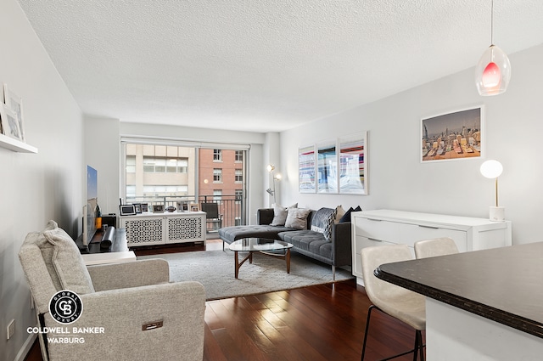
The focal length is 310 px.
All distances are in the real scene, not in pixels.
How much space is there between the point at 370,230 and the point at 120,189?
16.6 ft

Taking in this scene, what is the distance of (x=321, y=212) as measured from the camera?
5.23 meters

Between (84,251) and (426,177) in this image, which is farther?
(426,177)

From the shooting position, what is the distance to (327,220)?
468 centimetres

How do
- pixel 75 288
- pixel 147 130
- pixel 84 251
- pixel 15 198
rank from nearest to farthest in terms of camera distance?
pixel 75 288 → pixel 15 198 → pixel 84 251 → pixel 147 130

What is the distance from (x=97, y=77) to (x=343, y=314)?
3681mm

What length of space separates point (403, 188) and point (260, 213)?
2.99m

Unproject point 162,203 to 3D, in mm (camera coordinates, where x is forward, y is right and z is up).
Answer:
(6844, -2411, -507)

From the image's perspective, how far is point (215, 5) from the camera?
6.93ft

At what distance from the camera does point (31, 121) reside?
2.39 m

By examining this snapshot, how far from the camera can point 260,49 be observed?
2.81m

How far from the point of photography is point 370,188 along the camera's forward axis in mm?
4582

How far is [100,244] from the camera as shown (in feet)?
10.4

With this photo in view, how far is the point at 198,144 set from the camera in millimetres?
6926

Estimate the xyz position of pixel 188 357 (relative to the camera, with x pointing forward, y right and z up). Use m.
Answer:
(1.64, -0.44, -0.93)

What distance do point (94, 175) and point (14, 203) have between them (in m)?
2.09

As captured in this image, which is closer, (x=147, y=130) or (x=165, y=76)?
(x=165, y=76)

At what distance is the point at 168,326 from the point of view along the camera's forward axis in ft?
5.20

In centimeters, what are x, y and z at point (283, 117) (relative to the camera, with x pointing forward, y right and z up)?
(566, 22, 115)

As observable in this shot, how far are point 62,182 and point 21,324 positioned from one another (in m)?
1.77

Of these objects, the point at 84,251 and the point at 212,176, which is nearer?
the point at 84,251

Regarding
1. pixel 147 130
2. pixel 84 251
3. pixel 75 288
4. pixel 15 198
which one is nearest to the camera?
pixel 75 288

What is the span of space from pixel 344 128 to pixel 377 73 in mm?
1791
